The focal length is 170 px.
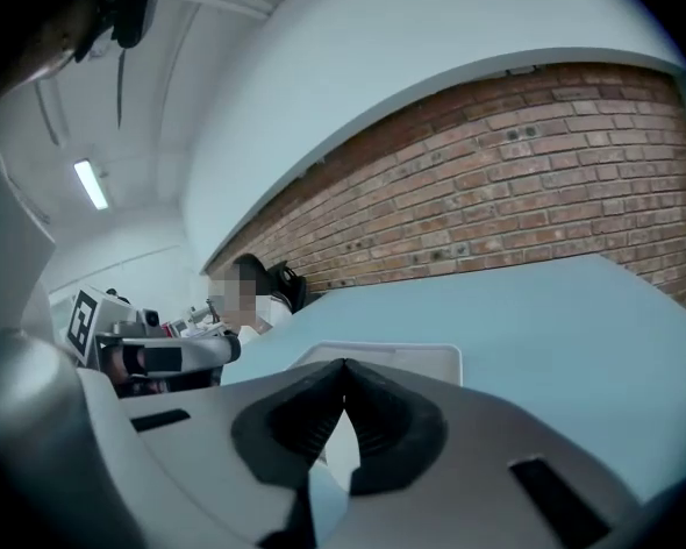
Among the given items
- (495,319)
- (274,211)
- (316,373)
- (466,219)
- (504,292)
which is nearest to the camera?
(316,373)

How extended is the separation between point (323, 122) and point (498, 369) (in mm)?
929

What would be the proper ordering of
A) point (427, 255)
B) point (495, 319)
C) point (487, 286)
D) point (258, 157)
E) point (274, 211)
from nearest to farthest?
1. point (495, 319)
2. point (487, 286)
3. point (427, 255)
4. point (258, 157)
5. point (274, 211)

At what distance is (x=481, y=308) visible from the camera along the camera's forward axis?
1.160 ft

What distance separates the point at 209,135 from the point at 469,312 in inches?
89.02

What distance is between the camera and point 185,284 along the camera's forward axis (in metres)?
2.797

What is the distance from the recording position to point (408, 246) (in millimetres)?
700

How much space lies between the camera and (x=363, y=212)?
772 millimetres

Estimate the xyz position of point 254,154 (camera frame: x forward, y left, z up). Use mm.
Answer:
(896, 554, 744)

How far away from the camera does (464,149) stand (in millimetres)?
457

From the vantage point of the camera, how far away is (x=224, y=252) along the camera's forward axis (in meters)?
2.006

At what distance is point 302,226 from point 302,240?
0.087 meters

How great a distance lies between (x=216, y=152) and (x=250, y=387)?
1.899m

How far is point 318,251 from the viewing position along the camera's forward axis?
40.16 inches

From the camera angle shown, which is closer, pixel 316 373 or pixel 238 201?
pixel 316 373

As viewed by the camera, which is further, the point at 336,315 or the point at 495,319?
the point at 336,315

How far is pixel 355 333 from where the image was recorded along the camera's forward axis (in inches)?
18.34

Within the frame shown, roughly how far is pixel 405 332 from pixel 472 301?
207 millimetres

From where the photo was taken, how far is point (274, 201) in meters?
1.115

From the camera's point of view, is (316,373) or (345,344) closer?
(316,373)

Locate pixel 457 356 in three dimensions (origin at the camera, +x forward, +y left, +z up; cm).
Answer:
(23.0, -17.9, -12.9)

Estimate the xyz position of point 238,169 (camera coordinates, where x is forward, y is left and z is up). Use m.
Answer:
(1.037, 0.744, 0.749)

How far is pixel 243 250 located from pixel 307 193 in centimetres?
109.2
